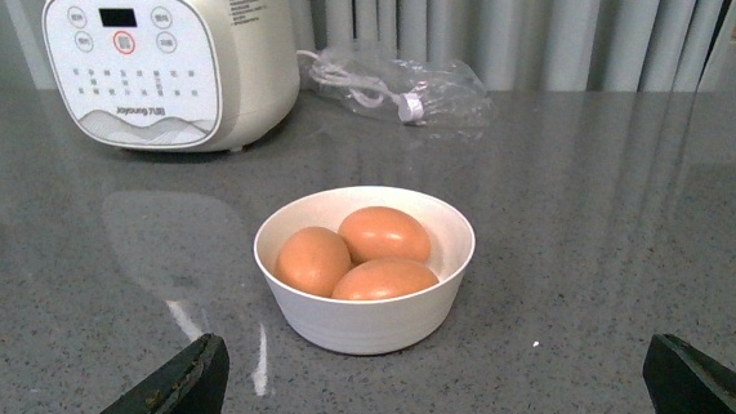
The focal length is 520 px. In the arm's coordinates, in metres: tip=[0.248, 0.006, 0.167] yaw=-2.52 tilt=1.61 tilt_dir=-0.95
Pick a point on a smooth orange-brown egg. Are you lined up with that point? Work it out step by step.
Smooth orange-brown egg: at (386, 235)
Spot straight below the gripper: below the image
Error right in the image ~ -0.011 m
Error up in the image ~ 0.184 m
Image right, in the arm's axes = (cos(yaw), sin(yaw)) = (cos(-2.52), sin(-2.52)) = (-0.813, -0.582)
Image up, in the arm's axes = (-sin(yaw), cos(yaw)) = (0.582, -0.813)
Move = error right * image right + error up * image up = -0.011 * (-0.813, -0.582) + 0.184 * (0.582, -0.813) = (0.116, -0.143) m
New position = tip + move = (0.248, 0.006) + (0.116, -0.143) = (0.364, -0.137) m
Length of the move = sqrt(0.116**2 + (-0.143)**2) = 0.184 m
Lined up (within 0.02 m)? 0.184 >= 0.02, so no
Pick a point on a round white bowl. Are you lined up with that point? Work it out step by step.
Round white bowl: at (364, 323)
Spot straight below the gripper: below the image
Error right in the image ~ -0.021 m
Error up in the image ~ 0.113 m
Image right, in the arm's axes = (cos(yaw), sin(yaw)) = (cos(-2.52), sin(-2.52)) = (-0.813, -0.582)
Image up, in the arm's axes = (-sin(yaw), cos(yaw)) = (0.582, -0.813)
Move = error right * image right + error up * image up = -0.021 * (-0.813, -0.582) + 0.113 * (0.582, -0.813) = (0.083, -0.080) m
New position = tip + move = (0.248, 0.006) + (0.083, -0.080) = (0.331, -0.074) m
Length of the move = sqrt(0.083**2 + (-0.080)**2) = 0.115 m
Lined up (within 0.02 m)? 0.115 >= 0.02, so no
